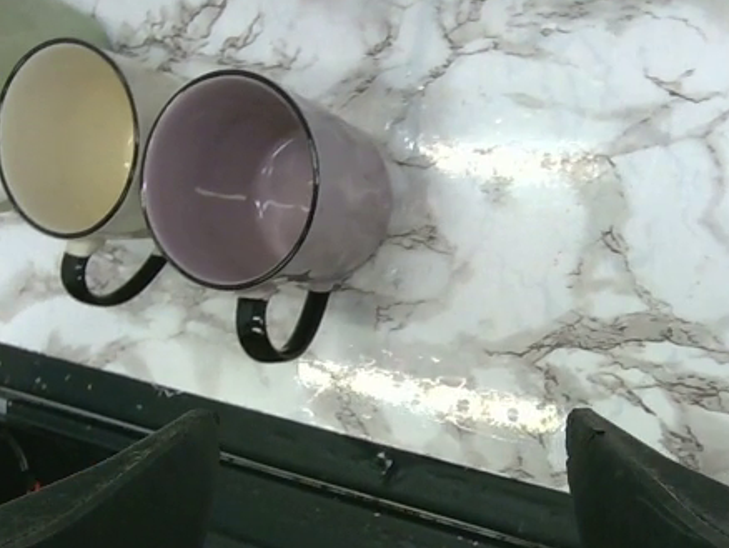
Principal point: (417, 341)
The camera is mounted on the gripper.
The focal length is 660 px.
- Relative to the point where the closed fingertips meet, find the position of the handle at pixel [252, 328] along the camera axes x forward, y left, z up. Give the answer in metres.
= (0.132, 0.065, 0.025)
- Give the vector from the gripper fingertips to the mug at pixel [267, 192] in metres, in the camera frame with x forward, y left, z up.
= (0.203, 0.075, 0.100)
